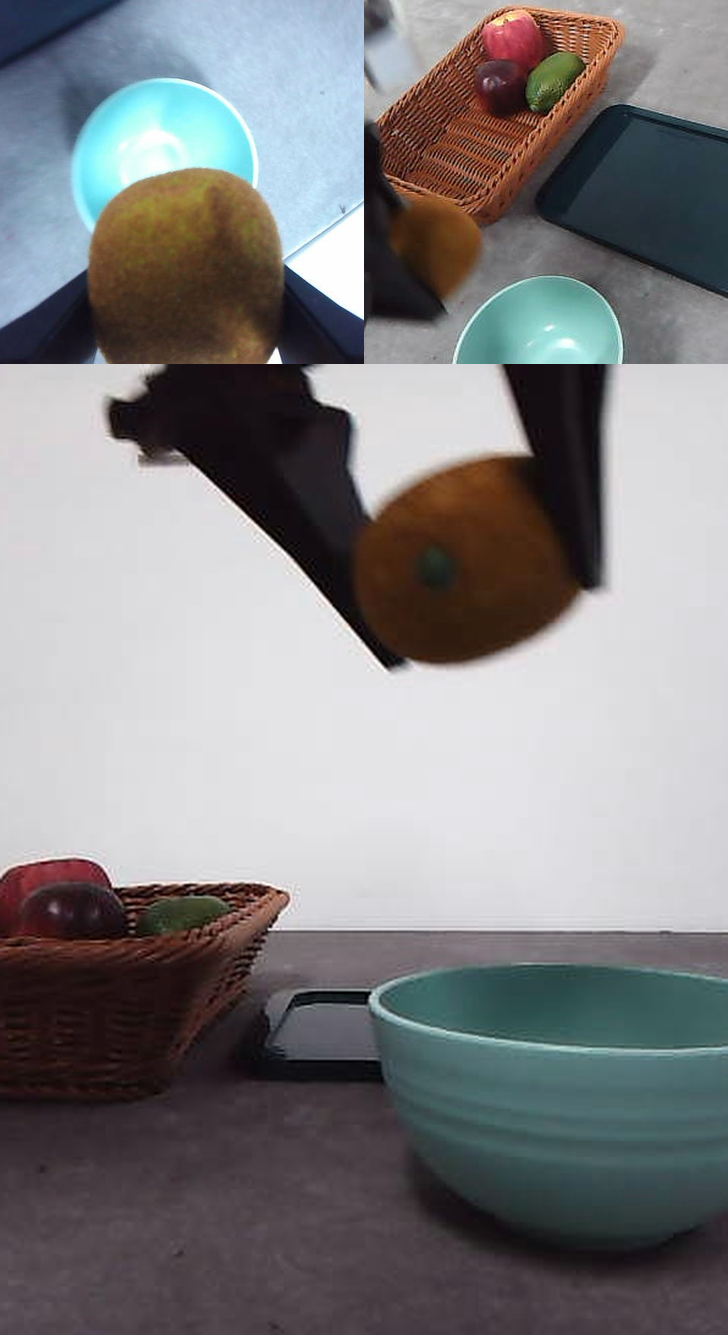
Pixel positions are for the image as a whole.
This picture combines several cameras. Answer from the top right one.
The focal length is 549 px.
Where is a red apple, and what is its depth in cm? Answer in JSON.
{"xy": [513, 37], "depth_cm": 62.3}
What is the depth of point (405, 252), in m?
0.298
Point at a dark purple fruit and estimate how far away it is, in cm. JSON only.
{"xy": [497, 83], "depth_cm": 59.0}
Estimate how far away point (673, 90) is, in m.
0.610
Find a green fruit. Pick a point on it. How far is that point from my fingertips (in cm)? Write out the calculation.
Where the fingertips would meet: pixel (576, 285), depth ≈ 12.3 cm
Green fruit: pixel (554, 78), depth ≈ 58.0 cm
Ahead = object depth − fingertip depth = 58.0 − 12.3 = 45.7 cm
Right of the fingertips ≈ -2.0 cm
Down from the fingertips ≈ -10.8 cm
Straight-line distance = √(ahead² + right² + down²) = √(45.7² + (-2.0)² + (-10.8)²) = 47.0 cm
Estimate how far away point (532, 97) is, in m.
0.585
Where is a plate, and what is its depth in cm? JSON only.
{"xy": [703, 198], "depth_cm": 49.6}
